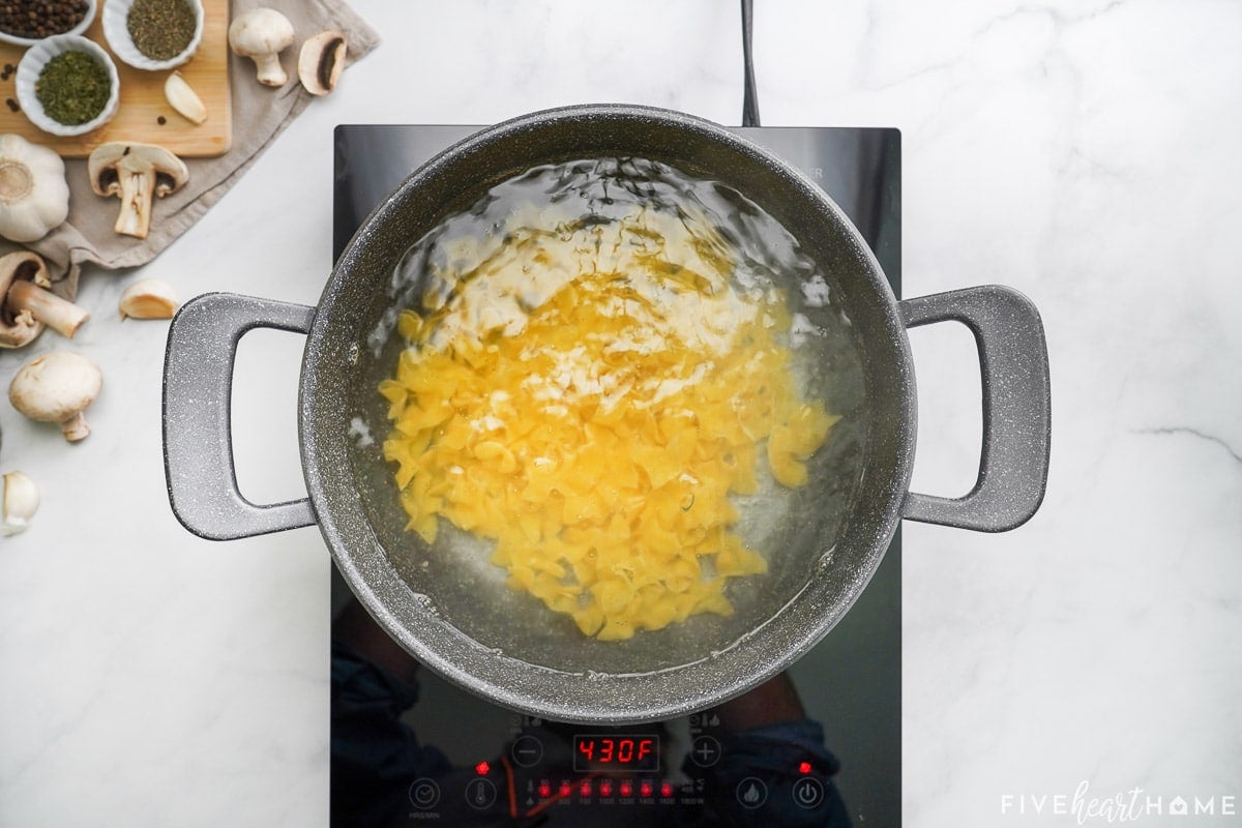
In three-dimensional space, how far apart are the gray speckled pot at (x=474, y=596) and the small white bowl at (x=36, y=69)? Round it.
The distance of the gray speckled pot at (x=474, y=596) from the small white bowl at (x=36, y=69) is about 36 centimetres.

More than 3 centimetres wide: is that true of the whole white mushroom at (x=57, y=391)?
Yes

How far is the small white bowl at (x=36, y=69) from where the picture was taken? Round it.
The distance from the camera to the small white bowl at (x=36, y=69) is 64 centimetres.

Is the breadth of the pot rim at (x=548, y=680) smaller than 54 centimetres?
Yes

